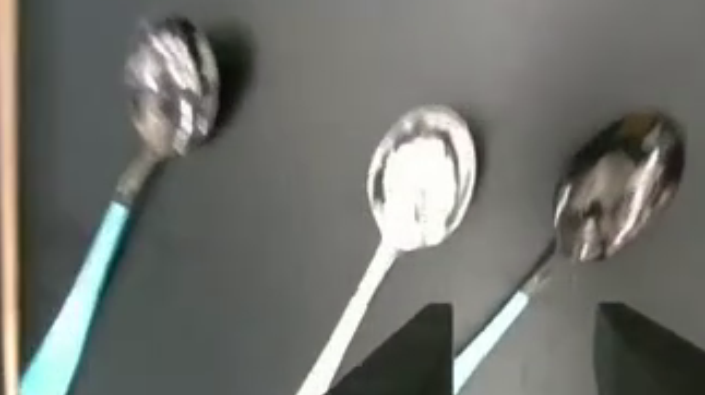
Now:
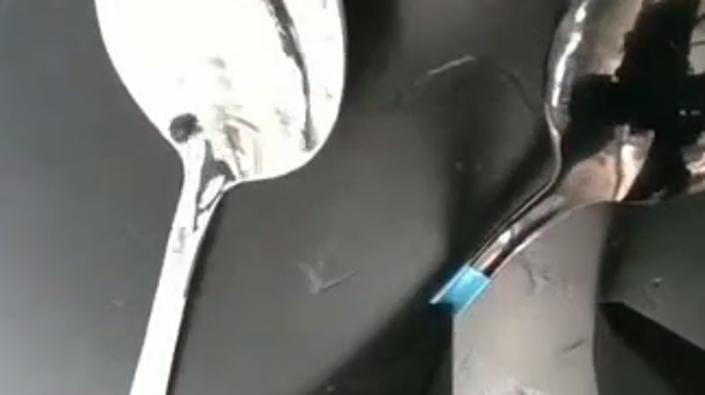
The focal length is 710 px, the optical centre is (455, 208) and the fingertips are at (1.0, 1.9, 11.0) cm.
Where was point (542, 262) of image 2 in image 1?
[547, 294]
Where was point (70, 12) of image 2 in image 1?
[342, 175]
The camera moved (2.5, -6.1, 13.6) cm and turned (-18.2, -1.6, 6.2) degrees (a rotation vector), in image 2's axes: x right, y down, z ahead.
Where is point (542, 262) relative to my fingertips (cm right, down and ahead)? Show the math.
In image 1: (547, 294)
Lens distortion: small
With the camera's turn undone = (547, 294) rotated by (18.2, 1.6, -6.2) degrees = (565, 55)
Shift in y = 55 − 262 = -207 px
Pixels from centre = 55 − 208 = -153 px
Depth = (focal length × move down − pixels from centre × move ahead) ÷ shift = (710 × (-6.1) − (-153) × 13.6) ÷ (-207) = (-4331 − (-2080.8)) ÷ (-207) = -2250.2 ÷ (-207) = 10.9 cm
Right of the camera = (x − centre x) × depth ÷ focal length = (542 − 455) × 10.9 ÷ 710 = 1.3 cm
Down from the camera = (y − centre y) × depth ÷ focal length = (262 − 208) × 10.9 ÷ 710 = 0.8 cm
Offset = (right, down, depth) − fingertips = (1.3, 0.8, 10.9) − (1.0, 1.9, 11.0) = (0.3, -1.1, -0.1) cm
Would closing now pinch that exact spot? maybe
